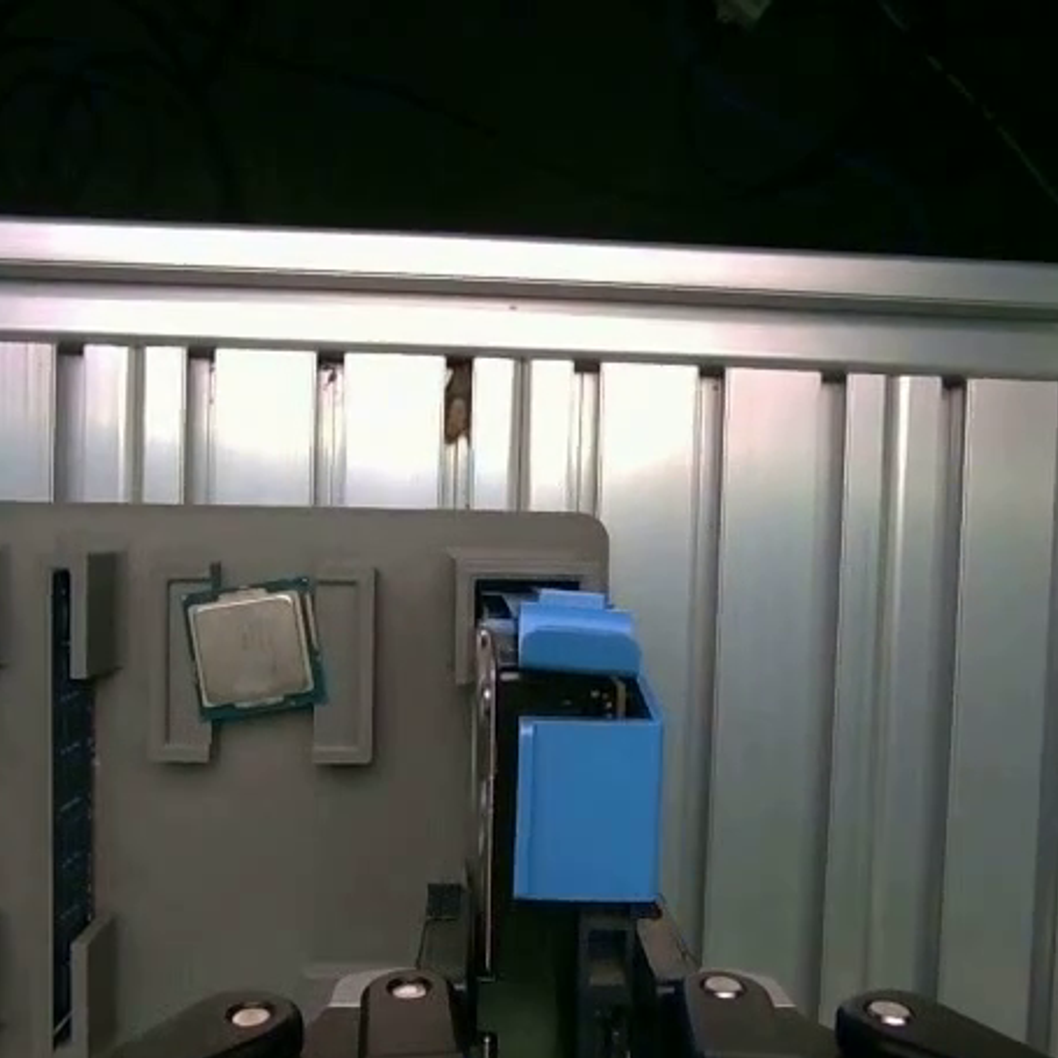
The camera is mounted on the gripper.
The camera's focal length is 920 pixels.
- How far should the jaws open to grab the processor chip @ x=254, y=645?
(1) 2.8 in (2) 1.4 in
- 2
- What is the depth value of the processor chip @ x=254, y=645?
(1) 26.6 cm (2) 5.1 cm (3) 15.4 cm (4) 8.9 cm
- 1
